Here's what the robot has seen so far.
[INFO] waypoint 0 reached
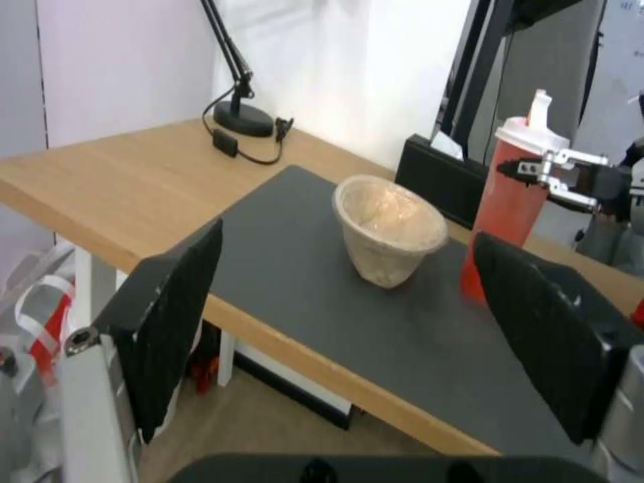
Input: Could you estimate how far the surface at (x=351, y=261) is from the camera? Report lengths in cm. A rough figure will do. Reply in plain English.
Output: Looks like 42 cm.
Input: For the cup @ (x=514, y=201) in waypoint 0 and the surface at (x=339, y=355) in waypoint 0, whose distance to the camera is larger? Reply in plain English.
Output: the cup @ (x=514, y=201) in waypoint 0
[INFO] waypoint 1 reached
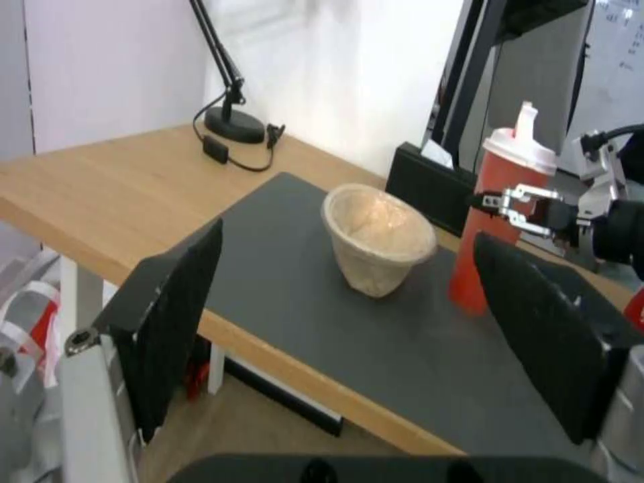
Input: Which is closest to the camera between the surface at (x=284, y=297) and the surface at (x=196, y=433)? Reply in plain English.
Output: The surface at (x=284, y=297) is closest.
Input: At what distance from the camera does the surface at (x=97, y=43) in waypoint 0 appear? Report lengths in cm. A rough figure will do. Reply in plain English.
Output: About 84 cm from the camera.
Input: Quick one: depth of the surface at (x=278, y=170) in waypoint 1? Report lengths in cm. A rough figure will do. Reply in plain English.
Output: I'd estimate 69 cm.
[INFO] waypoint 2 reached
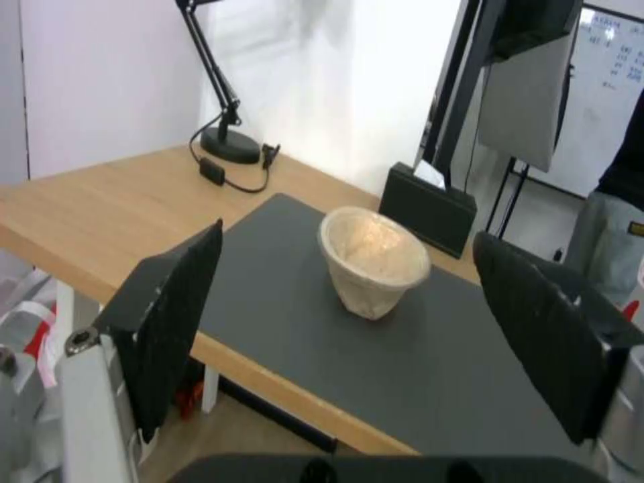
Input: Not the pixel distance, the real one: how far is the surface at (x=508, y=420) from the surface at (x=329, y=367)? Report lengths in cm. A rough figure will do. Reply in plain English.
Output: I get 21 cm.
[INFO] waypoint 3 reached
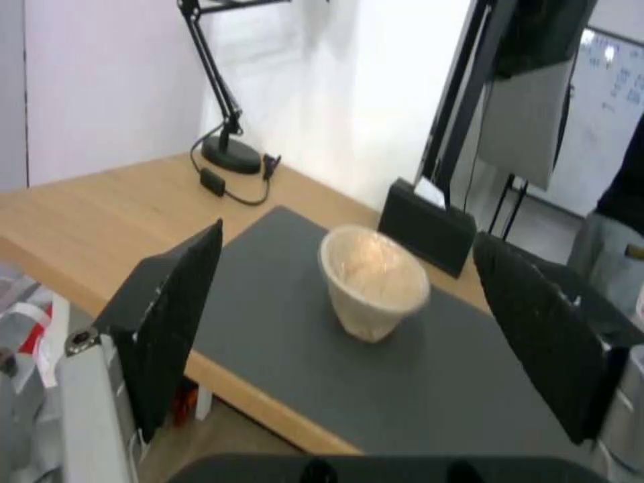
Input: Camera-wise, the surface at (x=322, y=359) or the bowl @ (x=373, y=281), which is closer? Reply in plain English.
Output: The surface at (x=322, y=359).
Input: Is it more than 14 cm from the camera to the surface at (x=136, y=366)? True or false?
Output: False
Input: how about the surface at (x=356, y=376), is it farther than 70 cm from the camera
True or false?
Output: False
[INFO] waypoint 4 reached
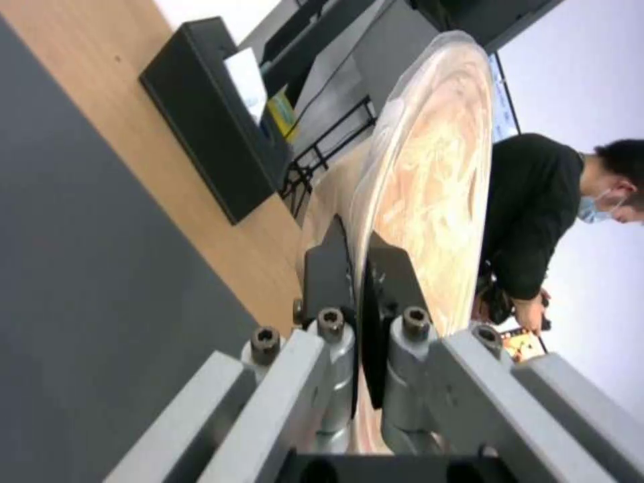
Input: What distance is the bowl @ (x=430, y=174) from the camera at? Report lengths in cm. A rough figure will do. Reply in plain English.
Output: The camera is 20 cm from the bowl @ (x=430, y=174).
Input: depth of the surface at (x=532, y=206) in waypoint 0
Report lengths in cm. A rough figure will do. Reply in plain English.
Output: The camera is 41 cm from the surface at (x=532, y=206) in waypoint 0.
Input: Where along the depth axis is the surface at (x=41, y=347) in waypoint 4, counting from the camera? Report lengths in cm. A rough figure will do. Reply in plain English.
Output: It's roughly 24 cm from the lens.
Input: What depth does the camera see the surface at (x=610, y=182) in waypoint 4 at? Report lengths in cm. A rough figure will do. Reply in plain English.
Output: Depth: 114 cm.
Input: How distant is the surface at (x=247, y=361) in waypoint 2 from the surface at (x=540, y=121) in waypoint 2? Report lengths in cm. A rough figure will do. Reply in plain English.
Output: 188 cm or so.
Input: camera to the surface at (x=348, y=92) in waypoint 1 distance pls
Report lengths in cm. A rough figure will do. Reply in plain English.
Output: Looks like 89 cm.
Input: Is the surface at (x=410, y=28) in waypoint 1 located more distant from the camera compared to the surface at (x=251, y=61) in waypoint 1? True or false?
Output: False
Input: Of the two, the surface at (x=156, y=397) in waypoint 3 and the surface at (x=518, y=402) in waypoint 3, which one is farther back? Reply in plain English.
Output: The surface at (x=518, y=402) in waypoint 3 is further away.
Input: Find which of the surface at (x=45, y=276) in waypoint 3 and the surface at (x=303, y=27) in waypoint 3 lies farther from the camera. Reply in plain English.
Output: the surface at (x=303, y=27) in waypoint 3
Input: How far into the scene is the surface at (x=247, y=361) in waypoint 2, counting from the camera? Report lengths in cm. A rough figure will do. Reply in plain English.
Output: Estimated at 34 cm.
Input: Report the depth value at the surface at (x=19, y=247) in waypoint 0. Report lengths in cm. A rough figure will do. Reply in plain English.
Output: Approximately 86 cm.
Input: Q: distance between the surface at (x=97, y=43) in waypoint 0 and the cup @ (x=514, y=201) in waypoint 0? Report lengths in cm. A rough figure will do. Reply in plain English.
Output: They're about 100 cm apart.
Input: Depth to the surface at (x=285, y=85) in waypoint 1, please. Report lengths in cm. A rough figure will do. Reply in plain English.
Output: 93 cm, roughly.
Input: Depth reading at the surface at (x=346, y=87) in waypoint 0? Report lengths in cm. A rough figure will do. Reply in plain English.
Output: About 89 cm.
